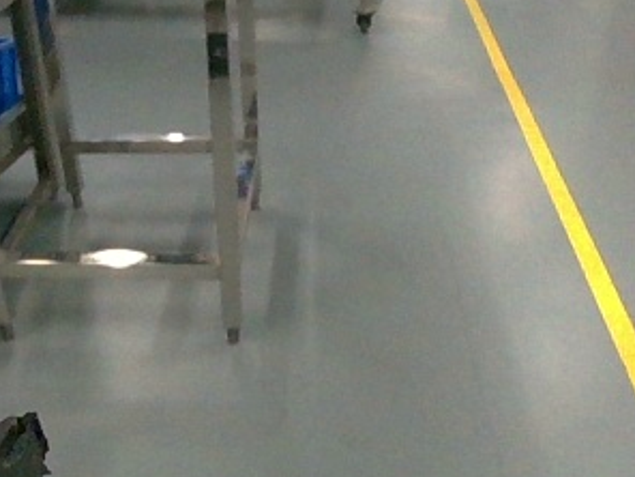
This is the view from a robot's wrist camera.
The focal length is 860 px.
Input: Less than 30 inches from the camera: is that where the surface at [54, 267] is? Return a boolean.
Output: false
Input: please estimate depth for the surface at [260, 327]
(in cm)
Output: 178.6 centimeters
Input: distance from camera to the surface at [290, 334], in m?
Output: 1.764 meters
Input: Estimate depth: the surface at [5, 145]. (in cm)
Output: 201.0 centimeters
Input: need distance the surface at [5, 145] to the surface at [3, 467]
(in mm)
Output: 2063 millimeters
